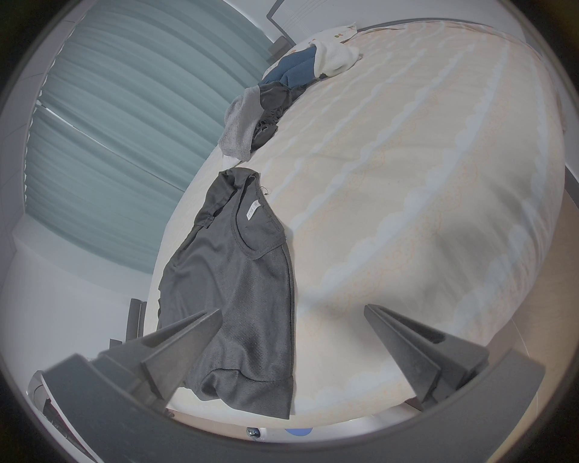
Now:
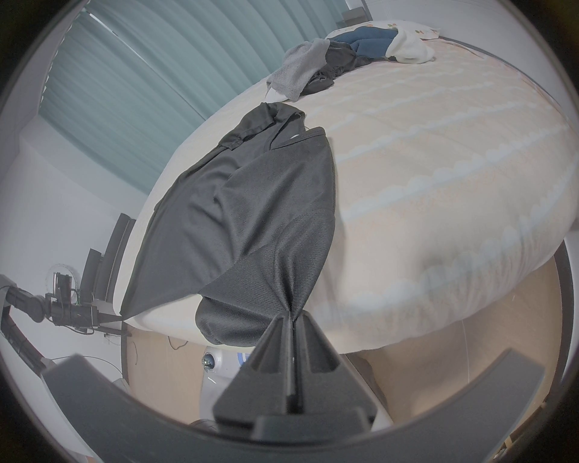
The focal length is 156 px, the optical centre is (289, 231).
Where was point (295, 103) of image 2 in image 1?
[248, 163]
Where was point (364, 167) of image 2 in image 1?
[324, 225]
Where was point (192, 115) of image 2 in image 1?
[171, 190]
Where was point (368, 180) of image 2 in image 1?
[332, 241]
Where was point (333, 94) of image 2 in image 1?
[279, 141]
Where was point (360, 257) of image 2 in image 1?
[345, 339]
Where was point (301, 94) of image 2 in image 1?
[251, 151]
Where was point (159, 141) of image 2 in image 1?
[149, 222]
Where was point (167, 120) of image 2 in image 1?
[150, 201]
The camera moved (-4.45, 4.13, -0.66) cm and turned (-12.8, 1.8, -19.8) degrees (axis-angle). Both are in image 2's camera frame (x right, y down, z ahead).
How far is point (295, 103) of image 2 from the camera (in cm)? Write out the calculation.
Same point in image 1: (248, 163)
Lens distortion: too large to triangulate
Depth by eye ≈ 29.7 cm
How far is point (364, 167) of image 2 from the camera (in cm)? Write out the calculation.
Same point in image 1: (324, 225)
Lens distortion: too large to triangulate
Depth by eye ≈ 14.8 cm
